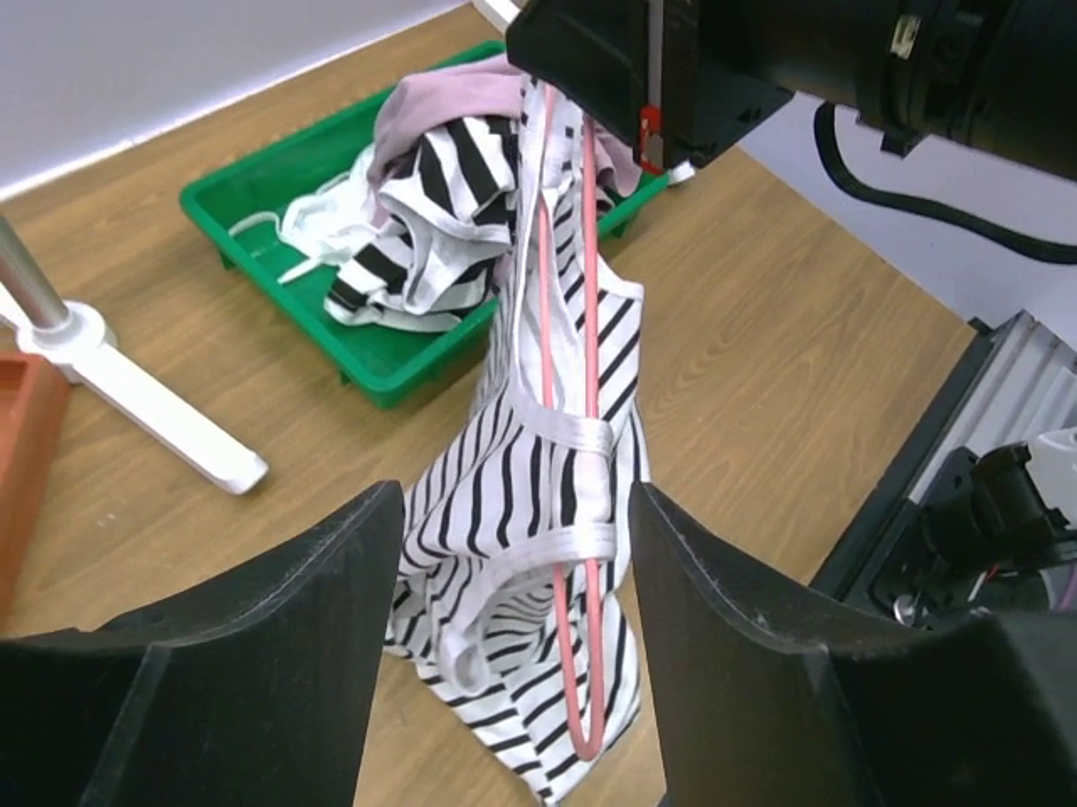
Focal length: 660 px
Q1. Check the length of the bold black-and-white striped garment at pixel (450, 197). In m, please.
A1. 0.164 m.

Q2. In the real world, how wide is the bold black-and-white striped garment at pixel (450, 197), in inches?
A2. 4.1 in.

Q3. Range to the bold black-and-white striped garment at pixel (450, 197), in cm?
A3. 49.1 cm.

